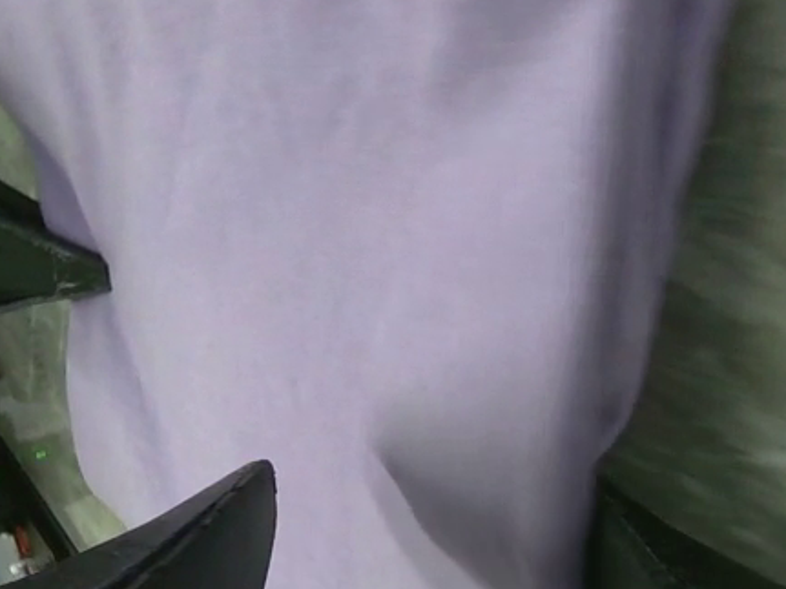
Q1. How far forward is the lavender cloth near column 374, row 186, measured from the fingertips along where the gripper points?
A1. 4.3 centimeters

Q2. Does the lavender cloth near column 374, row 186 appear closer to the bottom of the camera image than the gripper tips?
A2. no

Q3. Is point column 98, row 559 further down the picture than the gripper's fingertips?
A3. yes

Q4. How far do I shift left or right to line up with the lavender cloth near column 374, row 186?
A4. left 0.9 centimeters

